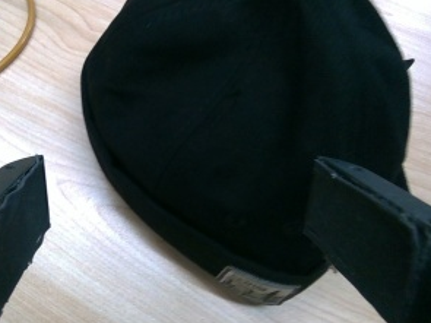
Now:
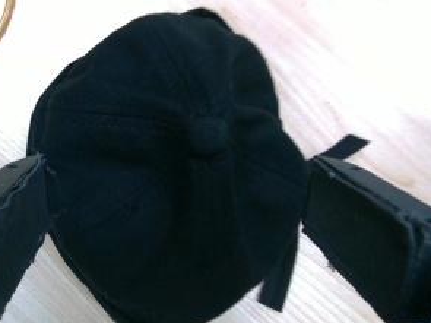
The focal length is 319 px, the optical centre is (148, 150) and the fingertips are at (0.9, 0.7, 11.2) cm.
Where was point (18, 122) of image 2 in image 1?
[59, 107]
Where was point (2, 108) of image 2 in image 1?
[40, 99]
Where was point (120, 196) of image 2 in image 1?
[214, 92]
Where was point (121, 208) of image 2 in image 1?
[221, 100]
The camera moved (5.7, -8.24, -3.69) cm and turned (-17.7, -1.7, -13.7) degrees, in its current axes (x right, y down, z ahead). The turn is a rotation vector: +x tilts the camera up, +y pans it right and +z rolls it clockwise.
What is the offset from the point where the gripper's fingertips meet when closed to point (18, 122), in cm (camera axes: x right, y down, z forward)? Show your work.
Match in image 1: (59, 107)
Lens distortion: small
With the camera's turn undone = (59, 107) rotated by (17.7, 1.7, 13.7) degrees = (87, -21)
Shift in y = -21 - 122 = -143 px
Pixels from centre = -21 - 150 = -171 px
Depth = (focal length * move down - pixels from centre * move ahead) / shift = (319 * (-8.24) - (-171) * (-3.69)) / (-143) = (-2628.56 - 630.99) / (-143) = -3259.55 / (-143) = 22.8 cm
Right of the camera = (x - centre x) * depth / focal length = (18 - 148) * 22.8 / 319 = -9.3 cm
Down from the camera = (y - centre y) * depth / focal length = (122 - 150) * 22.8 / 319 = -2.0 cm
Offset = (right, down, depth) - fingertips = (-9.3, -2.0, 22.8) - (0.9, 0.7, 11.2) = (-10.2, -2.7, 11.6) cm
Between the fingers? no
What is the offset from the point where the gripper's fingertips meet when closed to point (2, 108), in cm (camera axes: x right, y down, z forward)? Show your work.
Match in image 1: (40, 99)
Lens distortion: small
With the camera's turn undone = (40, 99) rotated by (17.7, 1.7, 13.7) degrees = (68, -36)
Shift in y = -36 - 108 = -144 px
Pixels from centre = -36 - 150 = -186 px
Depth = (focal length * move down - pixels from centre * move ahead) / shift = (319 * (-8.24) - (-186) * (-3.69)) / (-144) = (-2628.56 - 686.34) / (-144) = -3314.9 / (-144) = 23.0 cm
Right of the camera = (x - centre x) * depth / focal length = (2 - 148) * 23.0 / 319 = -10.5 cm
Down from the camera = (y - centre y) * depth / focal length = (108 - 150) * 23.0 / 319 = -3.0 cm
Offset = (right, down, depth) - fingertips = (-10.5, -3.0, 23.0) - (0.9, 0.7, 11.2) = (-11.4, -3.7, 11.8) cm
Between the fingers? no
